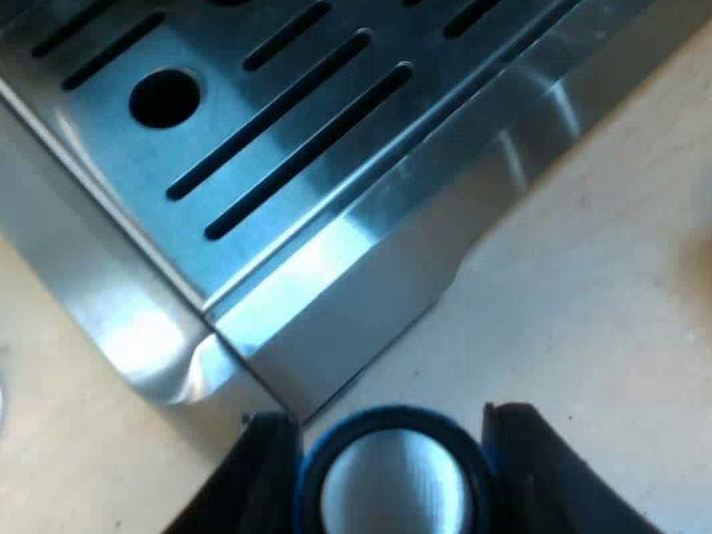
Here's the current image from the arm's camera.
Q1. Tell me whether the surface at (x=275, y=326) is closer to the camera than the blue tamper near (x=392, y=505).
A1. no

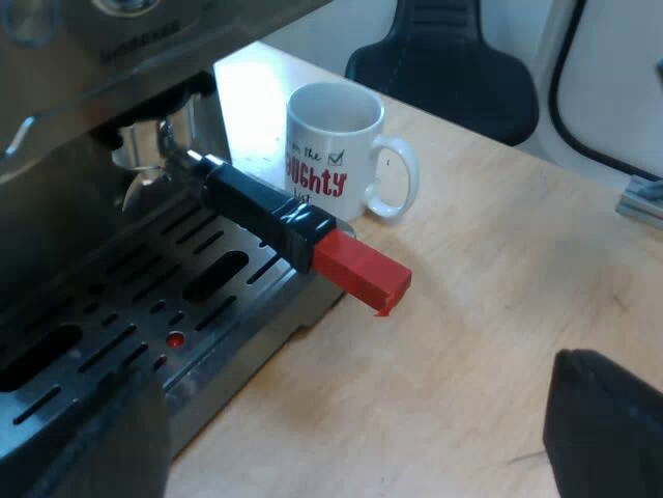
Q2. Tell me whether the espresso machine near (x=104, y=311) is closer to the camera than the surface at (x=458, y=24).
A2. yes

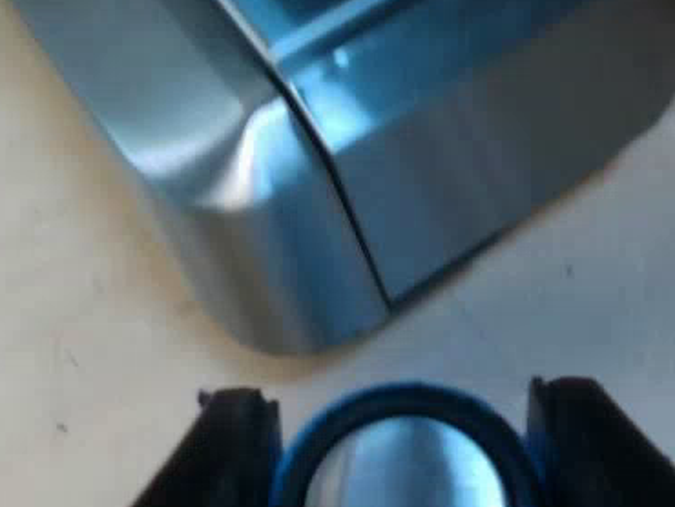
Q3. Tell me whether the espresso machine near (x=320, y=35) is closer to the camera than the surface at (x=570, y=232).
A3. yes

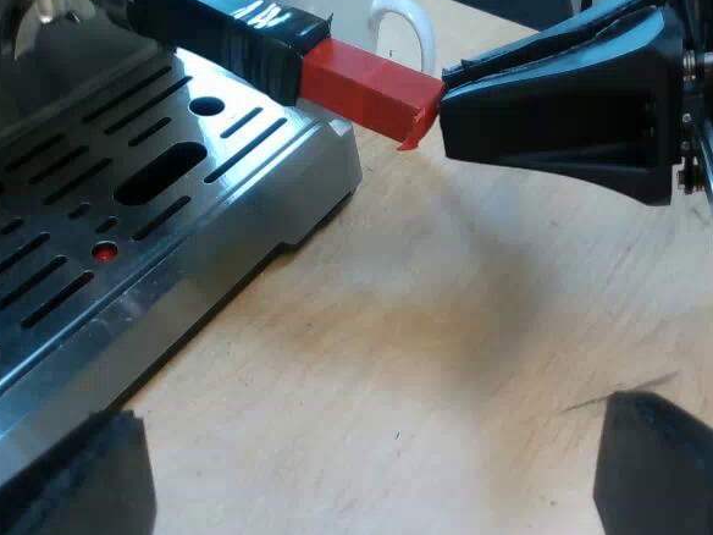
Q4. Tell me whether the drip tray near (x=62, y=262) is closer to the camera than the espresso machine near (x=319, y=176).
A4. yes

